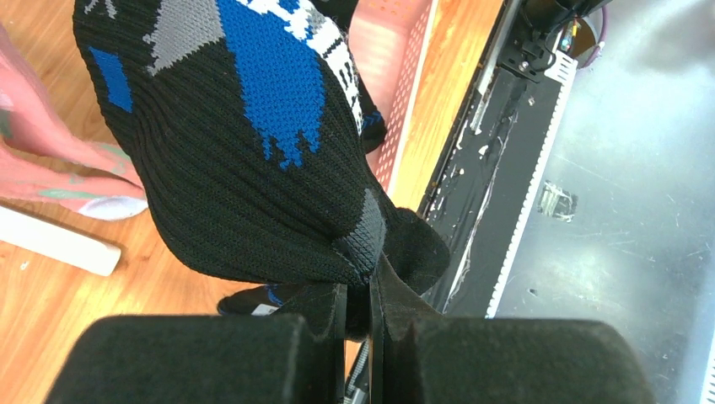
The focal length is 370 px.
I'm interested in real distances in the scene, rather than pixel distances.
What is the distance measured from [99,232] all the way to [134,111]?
343mm

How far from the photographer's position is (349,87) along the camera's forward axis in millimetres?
100

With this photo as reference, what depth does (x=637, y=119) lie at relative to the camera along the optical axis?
54.7 centimetres

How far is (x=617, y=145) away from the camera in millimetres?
532

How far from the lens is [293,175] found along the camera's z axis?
0.092 m

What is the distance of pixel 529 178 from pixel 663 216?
0.227 m

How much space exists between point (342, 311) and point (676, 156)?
686 mm

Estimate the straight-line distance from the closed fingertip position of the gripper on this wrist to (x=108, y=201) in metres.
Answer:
0.339

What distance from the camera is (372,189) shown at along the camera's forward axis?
0.353ft

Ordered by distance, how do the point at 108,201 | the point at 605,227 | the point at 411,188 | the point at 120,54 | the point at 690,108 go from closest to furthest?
the point at 120,54, the point at 108,201, the point at 411,188, the point at 605,227, the point at 690,108

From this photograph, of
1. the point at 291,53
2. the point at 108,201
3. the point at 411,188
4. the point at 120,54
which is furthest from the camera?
the point at 411,188

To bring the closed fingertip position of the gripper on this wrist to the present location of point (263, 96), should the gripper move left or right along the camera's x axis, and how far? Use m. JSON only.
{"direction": "left", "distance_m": 0.024}

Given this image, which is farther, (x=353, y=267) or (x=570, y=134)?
(x=570, y=134)

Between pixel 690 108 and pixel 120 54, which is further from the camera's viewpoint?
pixel 690 108

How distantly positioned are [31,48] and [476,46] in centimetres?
53.6

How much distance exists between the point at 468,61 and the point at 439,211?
217mm

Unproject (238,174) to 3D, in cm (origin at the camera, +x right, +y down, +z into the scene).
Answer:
(-3.2, -0.8, 9.2)

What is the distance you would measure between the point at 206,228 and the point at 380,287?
0.047 meters

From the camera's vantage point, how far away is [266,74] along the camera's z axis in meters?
0.091

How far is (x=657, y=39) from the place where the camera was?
22.73 inches

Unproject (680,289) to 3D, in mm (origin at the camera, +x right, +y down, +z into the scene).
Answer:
(460, 121, 521)

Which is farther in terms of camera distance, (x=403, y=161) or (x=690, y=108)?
(x=690, y=108)

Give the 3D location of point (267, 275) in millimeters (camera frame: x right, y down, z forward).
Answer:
(-25, 18, 95)

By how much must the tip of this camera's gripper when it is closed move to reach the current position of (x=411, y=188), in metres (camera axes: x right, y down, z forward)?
(0.061, -0.040, 0.311)

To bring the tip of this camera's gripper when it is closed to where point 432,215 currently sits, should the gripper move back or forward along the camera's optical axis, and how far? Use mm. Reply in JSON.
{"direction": "forward", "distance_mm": 312}

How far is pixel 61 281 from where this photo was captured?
369mm

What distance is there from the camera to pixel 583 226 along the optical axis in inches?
19.69
